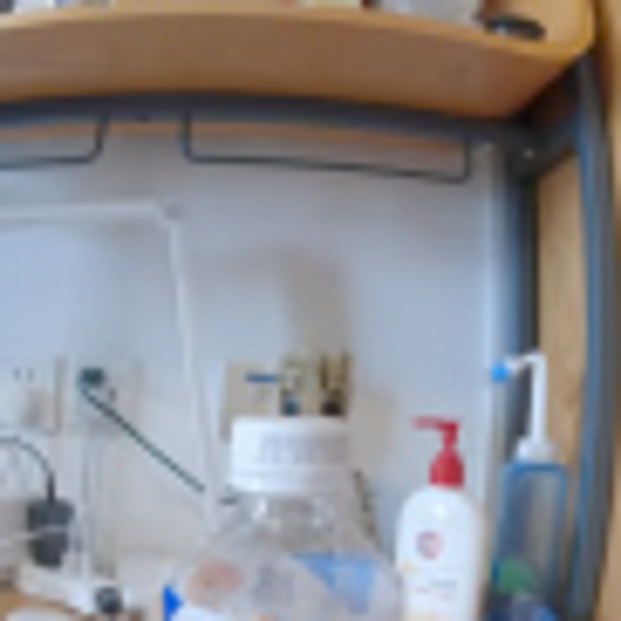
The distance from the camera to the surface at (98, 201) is 0.66 m.
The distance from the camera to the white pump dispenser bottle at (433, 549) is 0.41 m.
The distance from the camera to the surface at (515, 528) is 0.58 m.
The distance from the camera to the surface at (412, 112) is 0.58 m.
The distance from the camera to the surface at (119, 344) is 0.64 m.
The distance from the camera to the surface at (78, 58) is 0.48 m.
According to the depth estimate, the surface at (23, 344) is 0.63 m from the camera.
